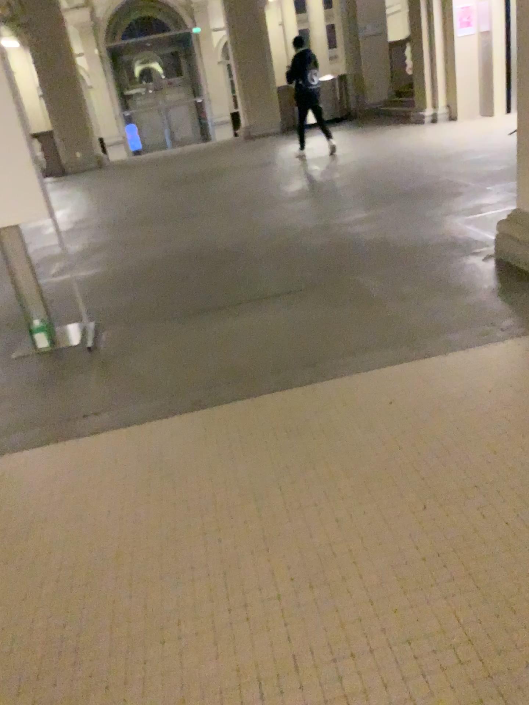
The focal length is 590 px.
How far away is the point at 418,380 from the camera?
95.1 inches

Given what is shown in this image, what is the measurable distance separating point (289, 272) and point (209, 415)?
5.89 ft

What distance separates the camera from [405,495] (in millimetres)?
1800

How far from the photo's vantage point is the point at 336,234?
471 cm

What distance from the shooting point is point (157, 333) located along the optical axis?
3.44 metres

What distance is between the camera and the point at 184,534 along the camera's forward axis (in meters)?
1.81

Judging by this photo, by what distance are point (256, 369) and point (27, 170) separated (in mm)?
1689

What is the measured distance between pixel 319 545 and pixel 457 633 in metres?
0.44

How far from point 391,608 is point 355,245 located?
325cm

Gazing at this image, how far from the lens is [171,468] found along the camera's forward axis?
214cm

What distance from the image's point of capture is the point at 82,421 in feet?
8.54

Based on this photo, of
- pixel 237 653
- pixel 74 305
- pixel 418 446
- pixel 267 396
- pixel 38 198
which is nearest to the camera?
pixel 237 653

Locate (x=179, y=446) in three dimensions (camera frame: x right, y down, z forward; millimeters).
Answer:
(-324, 390, 2277)

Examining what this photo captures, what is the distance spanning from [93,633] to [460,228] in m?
3.73

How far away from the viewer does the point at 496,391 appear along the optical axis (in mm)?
2225

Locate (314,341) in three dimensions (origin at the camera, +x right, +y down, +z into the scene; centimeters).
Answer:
(25, -2, 294)

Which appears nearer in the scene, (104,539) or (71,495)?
(104,539)

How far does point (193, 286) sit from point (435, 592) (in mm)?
2981

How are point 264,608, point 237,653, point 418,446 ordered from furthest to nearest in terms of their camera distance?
1. point 418,446
2. point 264,608
3. point 237,653

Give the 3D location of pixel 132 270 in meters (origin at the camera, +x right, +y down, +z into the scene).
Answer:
(-1.05, -0.60, 4.74)

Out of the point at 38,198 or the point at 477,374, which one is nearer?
the point at 477,374

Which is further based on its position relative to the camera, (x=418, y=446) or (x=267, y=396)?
(x=267, y=396)

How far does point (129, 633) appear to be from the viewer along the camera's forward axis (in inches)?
59.3
